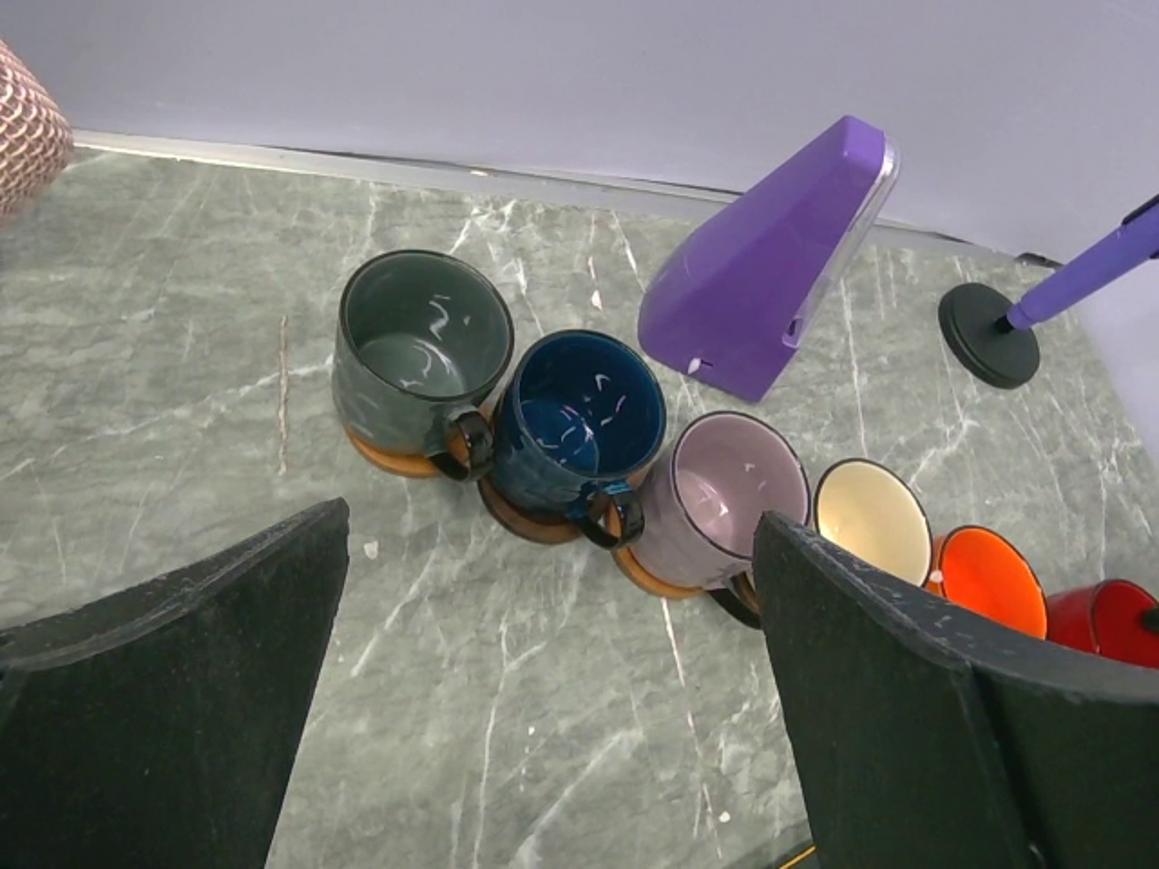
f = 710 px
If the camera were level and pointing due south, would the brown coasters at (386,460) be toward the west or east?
east

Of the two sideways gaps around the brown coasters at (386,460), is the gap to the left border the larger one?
no

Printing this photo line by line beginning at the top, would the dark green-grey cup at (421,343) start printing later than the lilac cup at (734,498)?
no

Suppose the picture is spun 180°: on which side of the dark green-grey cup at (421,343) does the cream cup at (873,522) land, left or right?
left

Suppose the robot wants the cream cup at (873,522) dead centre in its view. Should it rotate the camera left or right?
right

